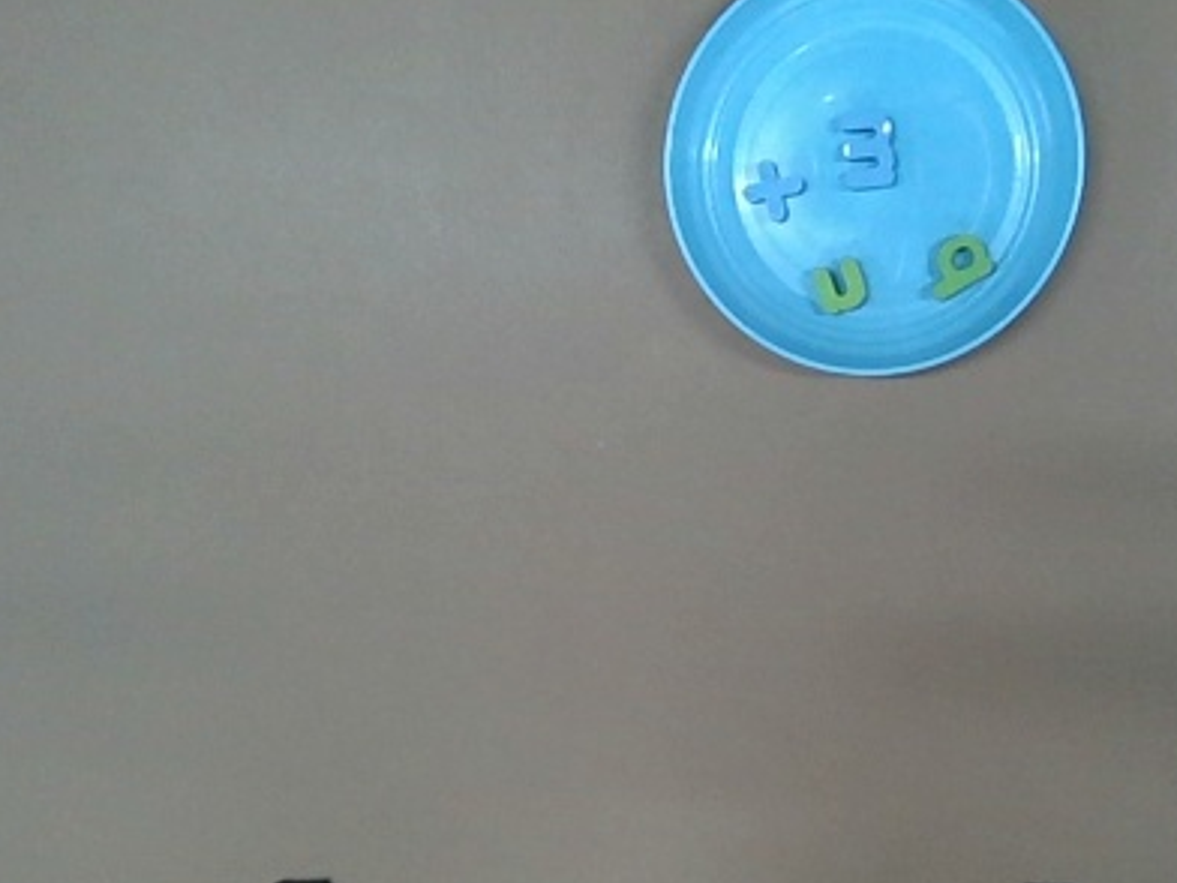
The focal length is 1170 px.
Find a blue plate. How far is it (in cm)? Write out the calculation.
Pixel: (983, 79)
Endpoints: (665, 162), (1085, 162)
Size in the image = 1085 − 665 = 420 px
True size ≈ 20.0 cm
Depth = focal length × true size / size in the image = 1170 × 20.0 / 420 = 55.7 cm
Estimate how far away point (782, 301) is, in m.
0.581
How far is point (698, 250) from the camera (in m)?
0.567
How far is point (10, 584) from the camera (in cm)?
64.0
